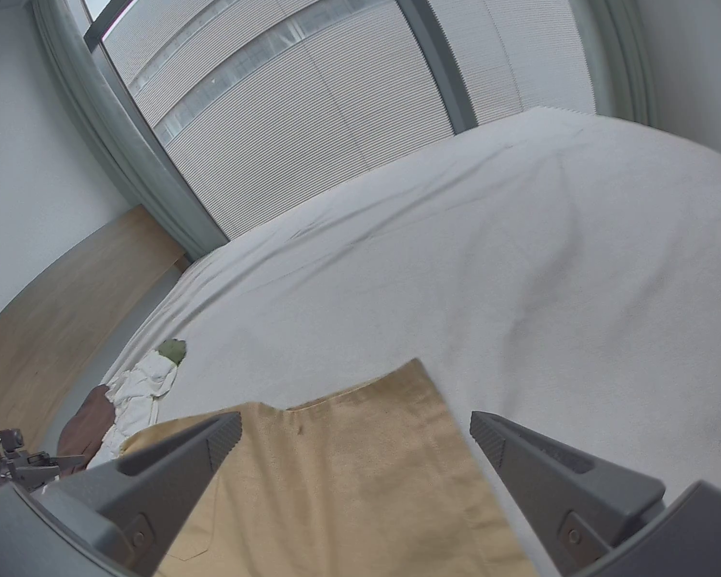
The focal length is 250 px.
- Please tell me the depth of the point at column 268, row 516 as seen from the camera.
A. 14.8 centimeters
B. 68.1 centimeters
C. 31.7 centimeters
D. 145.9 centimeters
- A
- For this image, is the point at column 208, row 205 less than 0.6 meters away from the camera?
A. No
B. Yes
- A
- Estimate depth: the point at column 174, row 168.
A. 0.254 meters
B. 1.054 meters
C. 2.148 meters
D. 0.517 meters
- B
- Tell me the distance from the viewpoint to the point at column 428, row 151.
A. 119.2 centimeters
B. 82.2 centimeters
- B
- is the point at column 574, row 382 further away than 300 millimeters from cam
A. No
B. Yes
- A
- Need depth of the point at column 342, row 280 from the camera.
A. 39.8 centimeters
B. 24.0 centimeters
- A
